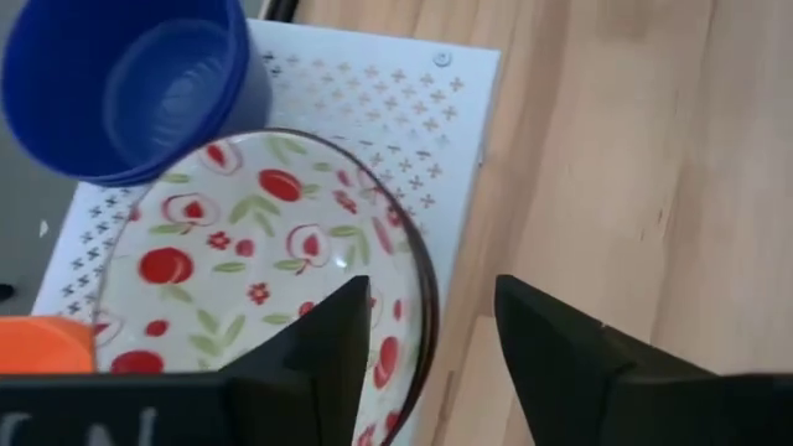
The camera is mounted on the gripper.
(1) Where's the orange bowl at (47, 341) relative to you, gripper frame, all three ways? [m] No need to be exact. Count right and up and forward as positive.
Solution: -0.17, -0.06, 0.06
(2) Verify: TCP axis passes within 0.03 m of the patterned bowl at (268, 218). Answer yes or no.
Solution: no
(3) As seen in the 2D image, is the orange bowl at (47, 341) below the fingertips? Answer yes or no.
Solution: yes
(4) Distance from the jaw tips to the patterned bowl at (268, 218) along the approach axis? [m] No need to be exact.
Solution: 0.04
